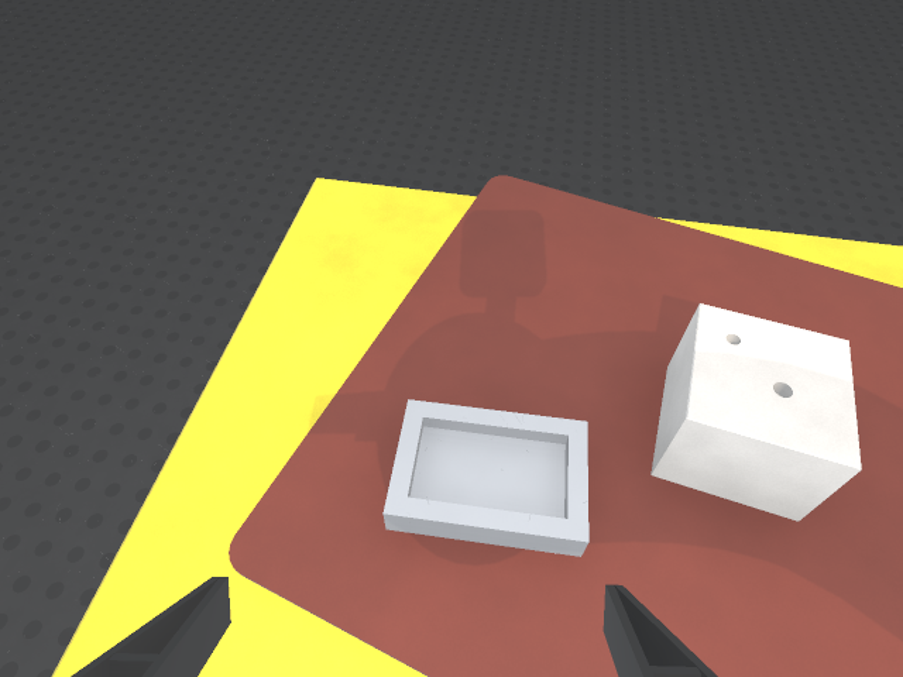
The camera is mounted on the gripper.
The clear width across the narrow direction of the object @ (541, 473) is 0.037 metres.
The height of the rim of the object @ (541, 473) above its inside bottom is 0.008 metres.
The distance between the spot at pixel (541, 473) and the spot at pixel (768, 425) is 0.089 metres.
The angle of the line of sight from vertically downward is 39 deg.
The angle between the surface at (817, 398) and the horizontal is 0 deg.
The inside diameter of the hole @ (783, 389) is 0.007 metres.
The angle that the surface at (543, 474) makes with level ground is 0 deg.
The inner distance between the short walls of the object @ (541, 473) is 0.063 metres.
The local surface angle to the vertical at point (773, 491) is 0 deg.
